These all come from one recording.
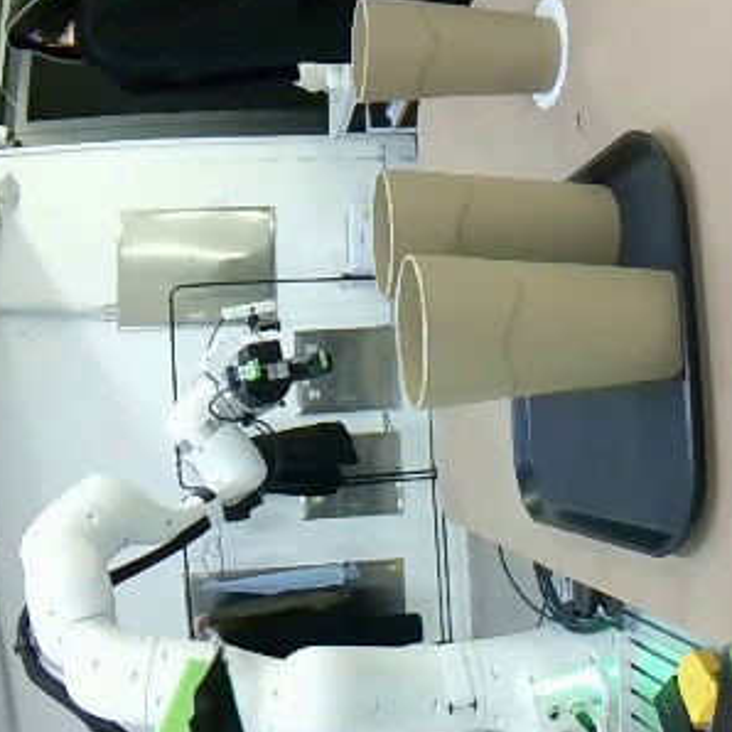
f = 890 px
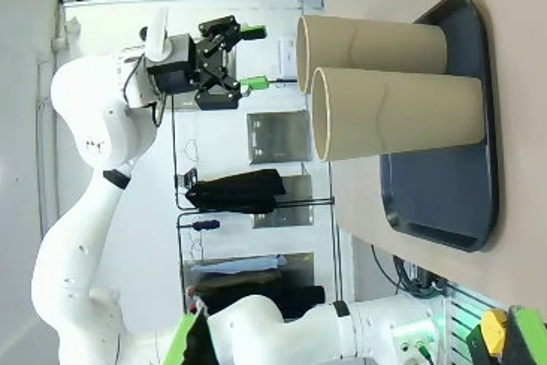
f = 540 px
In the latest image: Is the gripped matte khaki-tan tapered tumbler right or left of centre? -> Right.
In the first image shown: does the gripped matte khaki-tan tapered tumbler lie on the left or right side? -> Right.
